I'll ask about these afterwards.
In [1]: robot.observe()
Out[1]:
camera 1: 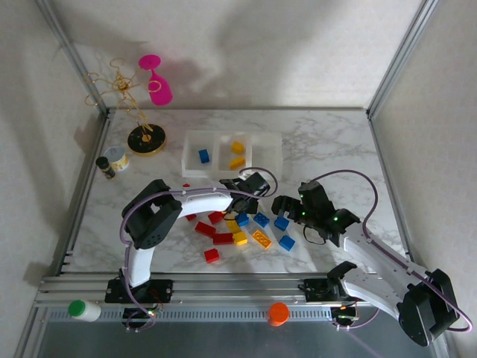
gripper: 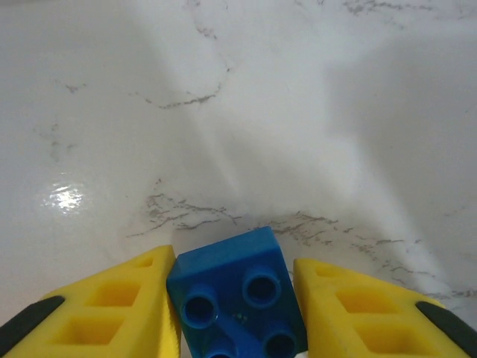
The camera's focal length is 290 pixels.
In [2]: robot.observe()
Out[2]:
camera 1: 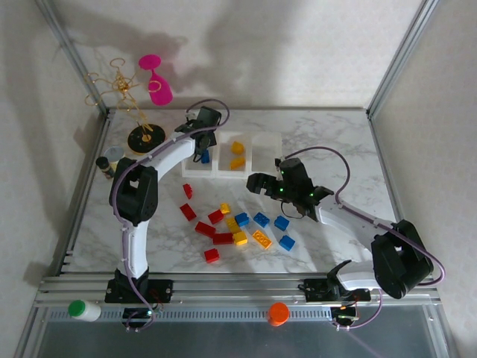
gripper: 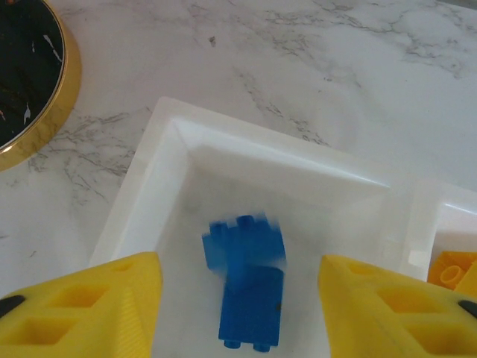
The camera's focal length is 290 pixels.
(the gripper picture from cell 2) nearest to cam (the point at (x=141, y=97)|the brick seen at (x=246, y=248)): the brick seen at (x=246, y=248)
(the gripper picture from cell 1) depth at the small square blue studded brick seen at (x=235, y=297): 7.5 cm
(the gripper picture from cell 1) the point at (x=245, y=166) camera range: 10.1 cm
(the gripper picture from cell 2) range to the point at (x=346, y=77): 22.4 cm
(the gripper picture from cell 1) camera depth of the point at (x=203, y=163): 10.0 cm
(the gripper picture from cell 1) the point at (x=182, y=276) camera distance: 7.5 cm
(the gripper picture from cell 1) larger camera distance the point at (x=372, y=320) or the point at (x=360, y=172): the point at (x=360, y=172)
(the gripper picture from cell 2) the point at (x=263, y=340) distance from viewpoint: 15.1 cm
